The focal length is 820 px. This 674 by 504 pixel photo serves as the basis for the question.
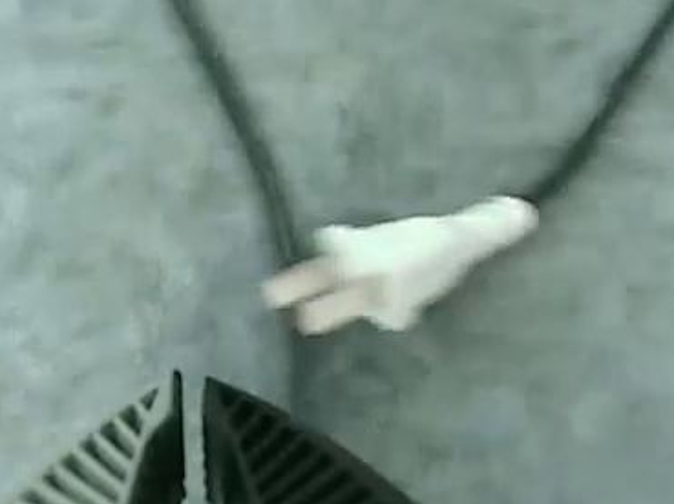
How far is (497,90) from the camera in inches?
6.95

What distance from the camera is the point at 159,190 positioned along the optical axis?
0.163 metres

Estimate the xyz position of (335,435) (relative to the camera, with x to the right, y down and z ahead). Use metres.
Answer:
(0.000, 0.035, 0.159)

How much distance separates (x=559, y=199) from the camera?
174 mm

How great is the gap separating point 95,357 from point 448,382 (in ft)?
0.226

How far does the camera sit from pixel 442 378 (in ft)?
0.538

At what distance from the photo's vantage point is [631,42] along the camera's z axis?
182 mm

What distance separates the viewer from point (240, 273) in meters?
0.162

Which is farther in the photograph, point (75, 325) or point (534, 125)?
point (534, 125)

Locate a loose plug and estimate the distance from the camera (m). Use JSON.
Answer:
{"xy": [406, 263], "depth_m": 0.146}

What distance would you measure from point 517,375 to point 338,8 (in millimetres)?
84

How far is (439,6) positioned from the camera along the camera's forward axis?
178 millimetres

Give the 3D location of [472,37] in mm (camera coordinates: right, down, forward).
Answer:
(28, -45, 178)

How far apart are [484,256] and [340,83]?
46 mm

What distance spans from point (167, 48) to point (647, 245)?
0.350ft

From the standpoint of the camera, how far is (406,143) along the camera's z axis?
172mm
